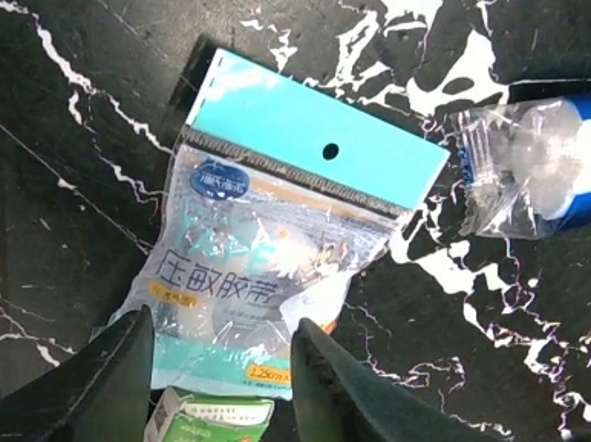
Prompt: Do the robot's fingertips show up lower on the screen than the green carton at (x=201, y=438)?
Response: No.

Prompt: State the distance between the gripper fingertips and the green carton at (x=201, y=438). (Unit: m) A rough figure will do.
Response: About 0.05 m.

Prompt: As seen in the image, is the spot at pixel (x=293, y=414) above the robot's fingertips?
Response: No.

